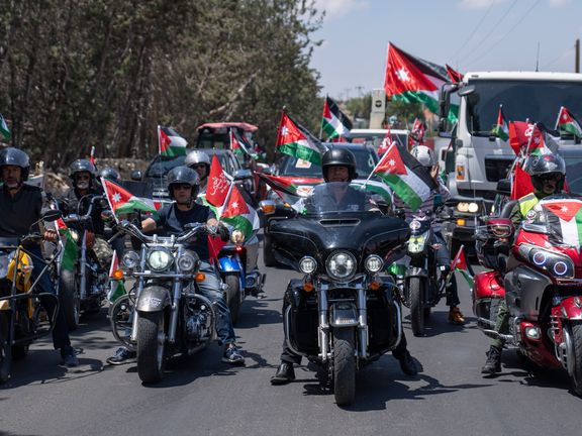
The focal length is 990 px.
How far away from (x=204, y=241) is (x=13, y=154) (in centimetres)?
176

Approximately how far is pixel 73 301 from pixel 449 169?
31.9 feet

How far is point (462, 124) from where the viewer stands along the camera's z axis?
690 inches

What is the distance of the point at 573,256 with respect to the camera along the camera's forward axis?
280 inches

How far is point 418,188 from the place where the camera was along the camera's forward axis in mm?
9162

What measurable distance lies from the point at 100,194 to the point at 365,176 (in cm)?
689

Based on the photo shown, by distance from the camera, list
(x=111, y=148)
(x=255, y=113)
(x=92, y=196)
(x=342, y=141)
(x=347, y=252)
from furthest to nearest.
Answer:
1. (x=255, y=113)
2. (x=111, y=148)
3. (x=342, y=141)
4. (x=92, y=196)
5. (x=347, y=252)

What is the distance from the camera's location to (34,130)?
2882 centimetres

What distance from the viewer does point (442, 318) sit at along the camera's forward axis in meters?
11.2

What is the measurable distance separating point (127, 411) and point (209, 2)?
34.8 m

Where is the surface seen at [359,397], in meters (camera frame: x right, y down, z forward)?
(0.50, 1.32, 7.28)

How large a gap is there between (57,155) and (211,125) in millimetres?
9565

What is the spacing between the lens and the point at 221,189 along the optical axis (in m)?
10.1

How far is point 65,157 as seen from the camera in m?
30.3

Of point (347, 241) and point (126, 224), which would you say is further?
point (126, 224)

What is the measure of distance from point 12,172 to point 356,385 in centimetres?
340

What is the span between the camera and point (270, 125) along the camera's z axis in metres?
57.0

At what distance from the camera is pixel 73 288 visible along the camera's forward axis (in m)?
9.94

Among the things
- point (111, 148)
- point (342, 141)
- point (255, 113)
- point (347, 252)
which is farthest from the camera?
point (255, 113)

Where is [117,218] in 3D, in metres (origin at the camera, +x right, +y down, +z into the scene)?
(-1.50, 0.00, 8.64)

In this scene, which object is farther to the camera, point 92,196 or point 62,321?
point 92,196

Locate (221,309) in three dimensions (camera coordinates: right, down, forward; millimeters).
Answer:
(-580, 767, 8344)

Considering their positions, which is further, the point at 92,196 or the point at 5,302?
the point at 92,196
